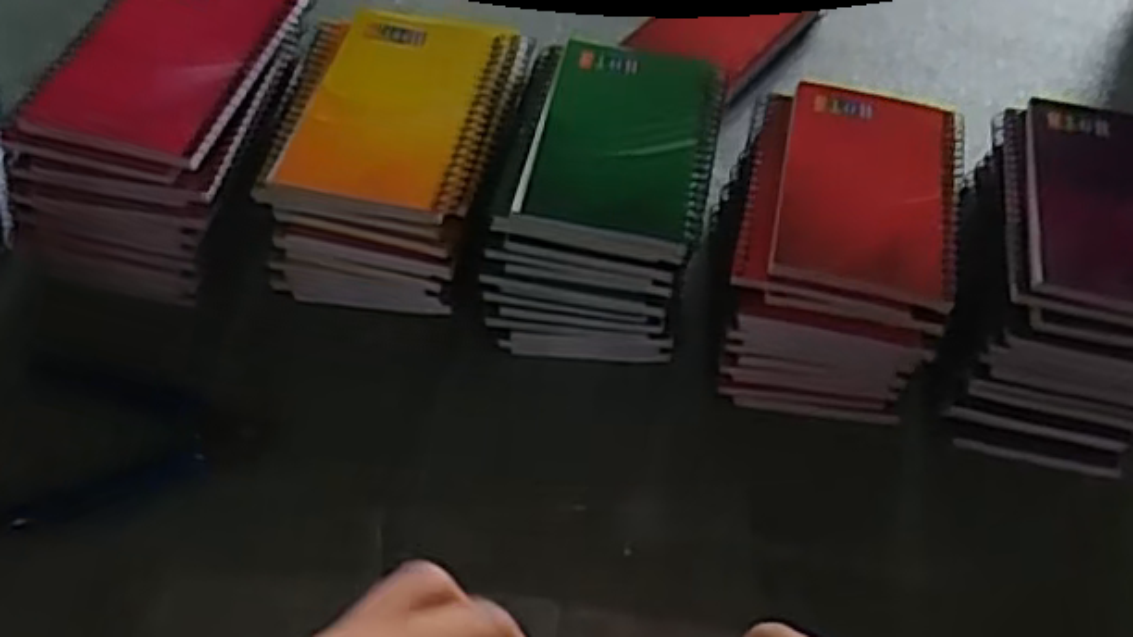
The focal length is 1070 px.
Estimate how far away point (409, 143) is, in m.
0.506
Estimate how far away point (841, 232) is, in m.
0.486
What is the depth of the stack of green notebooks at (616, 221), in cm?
54.0
